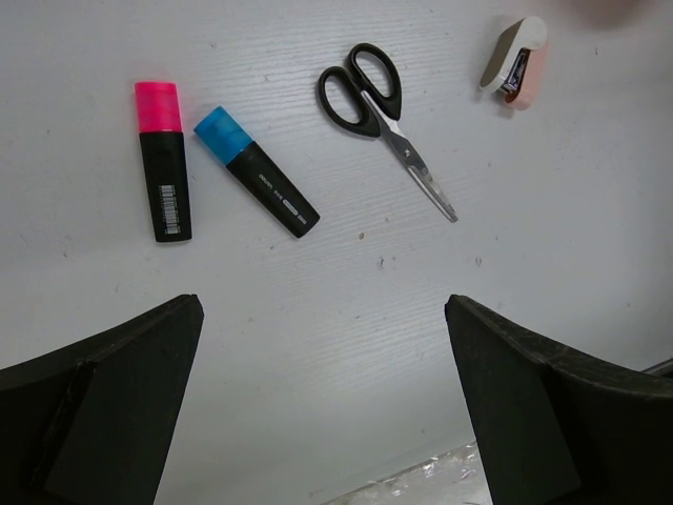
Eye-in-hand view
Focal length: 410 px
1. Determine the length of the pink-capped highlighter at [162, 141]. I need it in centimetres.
about 10.3 centimetres
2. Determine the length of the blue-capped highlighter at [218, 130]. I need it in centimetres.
about 10.2 centimetres
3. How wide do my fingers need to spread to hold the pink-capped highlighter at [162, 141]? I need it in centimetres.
about 2.6 centimetres
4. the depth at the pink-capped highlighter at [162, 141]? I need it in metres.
about 0.266 metres
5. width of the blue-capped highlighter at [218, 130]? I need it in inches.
about 1.0 inches
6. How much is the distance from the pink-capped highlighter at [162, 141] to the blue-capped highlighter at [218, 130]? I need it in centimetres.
about 3.6 centimetres
